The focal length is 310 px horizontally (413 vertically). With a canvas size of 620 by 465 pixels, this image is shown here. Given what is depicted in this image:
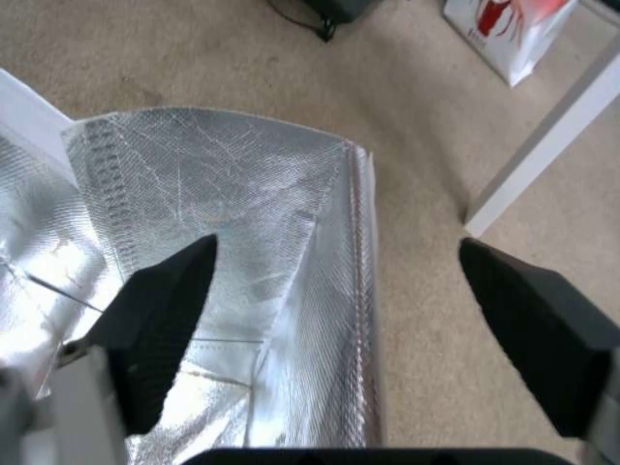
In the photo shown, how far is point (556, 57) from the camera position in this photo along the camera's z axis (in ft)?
3.799

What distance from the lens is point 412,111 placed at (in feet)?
2.304

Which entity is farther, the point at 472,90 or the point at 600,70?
the point at 472,90

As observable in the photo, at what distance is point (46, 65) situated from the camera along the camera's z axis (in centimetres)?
45.9

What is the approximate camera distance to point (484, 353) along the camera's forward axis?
45.5cm

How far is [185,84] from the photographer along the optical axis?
0.527 metres

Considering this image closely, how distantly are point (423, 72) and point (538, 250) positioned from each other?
41.8 cm

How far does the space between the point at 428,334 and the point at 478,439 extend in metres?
0.112

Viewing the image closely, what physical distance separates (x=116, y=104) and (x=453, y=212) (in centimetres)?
59.0

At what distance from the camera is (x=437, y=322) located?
46.4 cm

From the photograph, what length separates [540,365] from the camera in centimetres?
8.4

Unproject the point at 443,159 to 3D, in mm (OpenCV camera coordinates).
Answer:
(281, -119, 658)

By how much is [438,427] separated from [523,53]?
0.862m

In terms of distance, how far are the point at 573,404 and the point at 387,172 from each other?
53.1 cm

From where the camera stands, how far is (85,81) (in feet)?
1.534

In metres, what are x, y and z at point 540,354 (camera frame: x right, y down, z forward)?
(0.062, 0.024, 0.084)

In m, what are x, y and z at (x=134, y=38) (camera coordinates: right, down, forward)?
(-0.308, -0.256, 0.539)

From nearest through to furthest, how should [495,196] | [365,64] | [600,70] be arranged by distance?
1. [600,70]
2. [495,196]
3. [365,64]

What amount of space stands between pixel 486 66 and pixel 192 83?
2.811 feet

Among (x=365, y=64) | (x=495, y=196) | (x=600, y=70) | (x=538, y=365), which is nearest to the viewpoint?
(x=538, y=365)

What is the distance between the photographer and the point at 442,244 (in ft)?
1.780

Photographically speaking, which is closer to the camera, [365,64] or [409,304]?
[409,304]

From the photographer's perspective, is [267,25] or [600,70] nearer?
[600,70]
